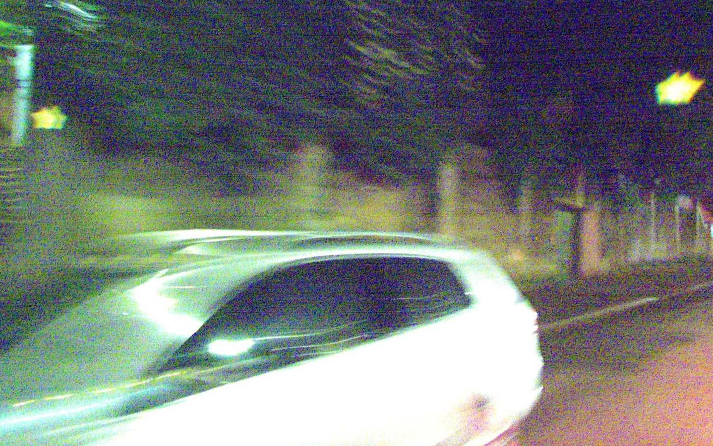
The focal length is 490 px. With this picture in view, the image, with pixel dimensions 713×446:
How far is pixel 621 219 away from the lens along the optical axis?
1740 cm

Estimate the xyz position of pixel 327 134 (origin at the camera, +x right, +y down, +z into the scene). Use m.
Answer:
(-0.44, -1.26, 7.31)

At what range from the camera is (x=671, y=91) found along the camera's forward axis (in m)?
16.2

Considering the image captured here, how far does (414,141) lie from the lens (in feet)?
27.9

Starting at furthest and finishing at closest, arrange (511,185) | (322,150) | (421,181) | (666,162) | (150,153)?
(666,162), (511,185), (421,181), (322,150), (150,153)

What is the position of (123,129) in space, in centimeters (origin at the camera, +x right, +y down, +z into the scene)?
(-254, -98, 514)

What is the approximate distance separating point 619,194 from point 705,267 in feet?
19.9

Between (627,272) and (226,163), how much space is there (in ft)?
50.3

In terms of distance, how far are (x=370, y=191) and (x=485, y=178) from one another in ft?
12.2

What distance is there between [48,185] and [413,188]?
20.1 ft

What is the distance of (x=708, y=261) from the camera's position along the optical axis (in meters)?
23.7

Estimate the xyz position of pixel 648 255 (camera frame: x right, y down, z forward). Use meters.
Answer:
(10.59, 1.14, 19.13)

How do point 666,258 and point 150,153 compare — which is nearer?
point 150,153

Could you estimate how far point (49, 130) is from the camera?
488cm

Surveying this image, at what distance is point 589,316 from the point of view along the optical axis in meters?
9.17

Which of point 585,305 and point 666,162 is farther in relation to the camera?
point 666,162

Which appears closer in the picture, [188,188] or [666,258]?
[188,188]

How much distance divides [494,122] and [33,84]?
9.09 m

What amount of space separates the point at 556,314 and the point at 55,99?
807 centimetres

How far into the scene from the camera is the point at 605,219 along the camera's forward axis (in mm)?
16405

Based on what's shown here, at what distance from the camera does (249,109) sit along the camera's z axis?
6125 millimetres

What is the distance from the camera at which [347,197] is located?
26.3 ft

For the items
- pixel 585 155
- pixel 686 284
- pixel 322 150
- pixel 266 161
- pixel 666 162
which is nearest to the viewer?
pixel 266 161
